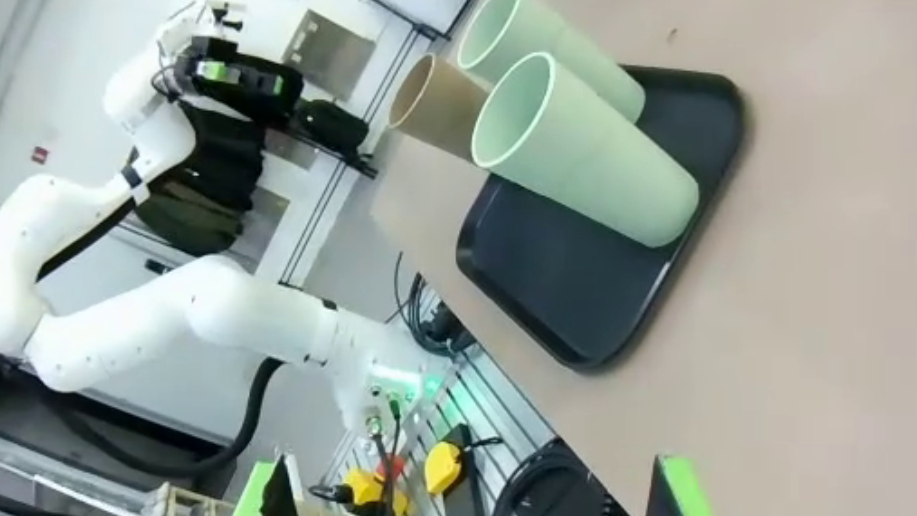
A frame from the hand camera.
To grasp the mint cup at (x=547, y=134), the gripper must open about seven centimetres.
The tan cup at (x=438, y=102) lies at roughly sixty centimetres from the camera.
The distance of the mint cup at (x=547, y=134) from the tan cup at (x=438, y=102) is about twenty-three centimetres.
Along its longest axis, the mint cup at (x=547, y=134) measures seventeen centimetres.
